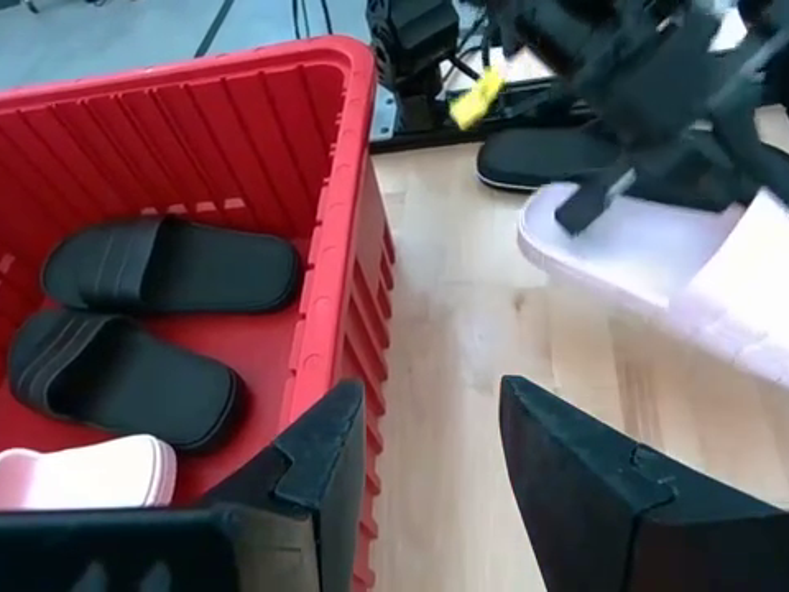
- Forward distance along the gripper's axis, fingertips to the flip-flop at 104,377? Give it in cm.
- I'd say 32.2 cm.
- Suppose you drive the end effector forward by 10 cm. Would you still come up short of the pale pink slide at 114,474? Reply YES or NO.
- YES
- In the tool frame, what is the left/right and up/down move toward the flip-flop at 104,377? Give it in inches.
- The in-plane displacement from the gripper axis to the flip-flop at 104,377 amounts to 10.2 in left and 6.7 in down.
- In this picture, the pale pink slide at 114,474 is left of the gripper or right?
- Left, judging by the image.
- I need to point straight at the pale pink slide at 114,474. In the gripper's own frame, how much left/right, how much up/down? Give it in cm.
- The gripper should go 21.3 cm left and 20.2 cm down.
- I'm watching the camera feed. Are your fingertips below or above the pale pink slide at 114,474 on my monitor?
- In the picture, the fingertips are above the pale pink slide at 114,474.
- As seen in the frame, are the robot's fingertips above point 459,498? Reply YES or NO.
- YES.
